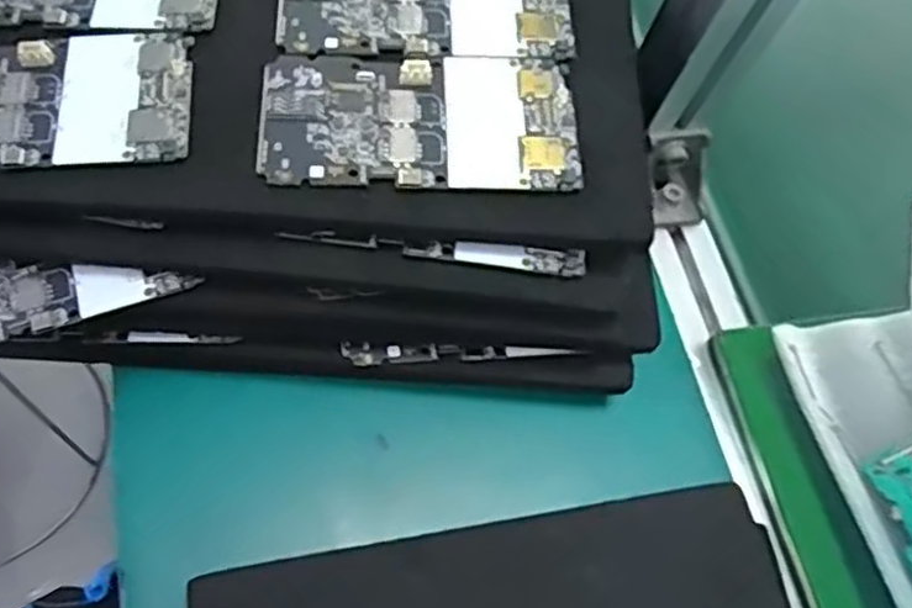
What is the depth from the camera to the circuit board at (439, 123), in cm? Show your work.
Opposite edges: (259, 123), (578, 127)
Physical span across the line of sight ≈ 13.3 cm
Apparent span = √((578 - 259)² + (127 - 123)²) = 319 px
Focal length ≈ 790 px
Distance = focal length · physical span / apparent span = 790 · 13.3 / 319 = 32.9 cm
